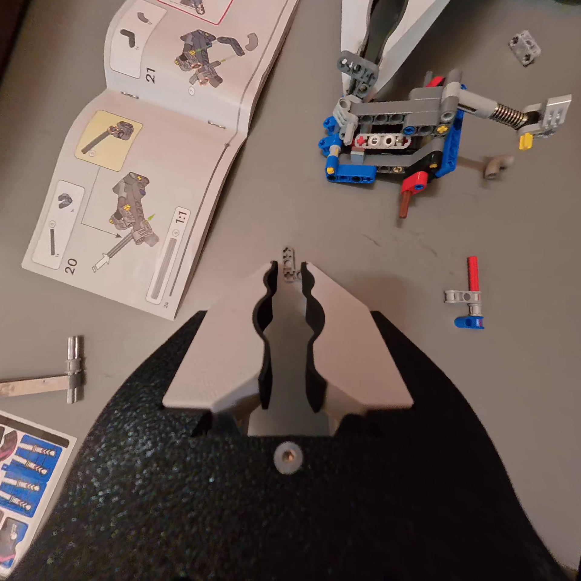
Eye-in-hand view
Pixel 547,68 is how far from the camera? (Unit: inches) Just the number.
7.2
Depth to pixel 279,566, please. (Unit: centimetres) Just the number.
3.8
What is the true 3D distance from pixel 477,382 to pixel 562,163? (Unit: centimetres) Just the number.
16.9
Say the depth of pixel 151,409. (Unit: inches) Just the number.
2.4
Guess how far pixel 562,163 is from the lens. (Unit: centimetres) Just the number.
17.5
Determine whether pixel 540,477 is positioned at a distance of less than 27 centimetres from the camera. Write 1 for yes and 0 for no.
1
